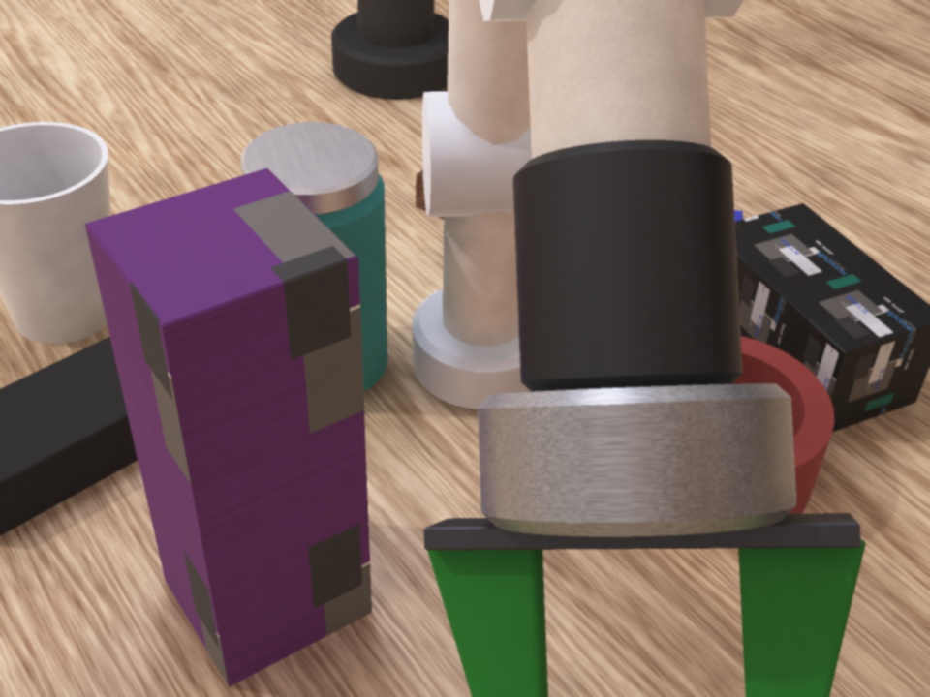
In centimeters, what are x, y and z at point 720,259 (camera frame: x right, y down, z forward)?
(6.2, -2.2, 27.7)

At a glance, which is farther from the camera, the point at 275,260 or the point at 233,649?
the point at 233,649

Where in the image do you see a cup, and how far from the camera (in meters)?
(51, 228), 0.599 meters

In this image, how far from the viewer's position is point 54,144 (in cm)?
64.9

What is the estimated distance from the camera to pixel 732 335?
0.28 meters

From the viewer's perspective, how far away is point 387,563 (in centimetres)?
54.3

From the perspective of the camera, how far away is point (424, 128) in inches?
22.15

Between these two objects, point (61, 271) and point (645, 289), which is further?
point (61, 271)

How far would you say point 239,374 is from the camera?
1.278ft

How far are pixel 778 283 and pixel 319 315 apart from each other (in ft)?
1.04

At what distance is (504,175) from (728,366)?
0.912ft

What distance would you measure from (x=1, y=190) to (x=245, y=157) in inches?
7.24

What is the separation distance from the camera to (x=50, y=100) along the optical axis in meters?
0.88

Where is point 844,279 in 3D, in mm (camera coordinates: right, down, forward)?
(208, -38, 625)

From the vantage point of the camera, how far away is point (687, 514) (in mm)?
254

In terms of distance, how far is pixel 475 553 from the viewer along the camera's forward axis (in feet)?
0.98

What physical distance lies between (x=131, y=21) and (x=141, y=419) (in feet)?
2.13

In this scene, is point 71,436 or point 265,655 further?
point 71,436
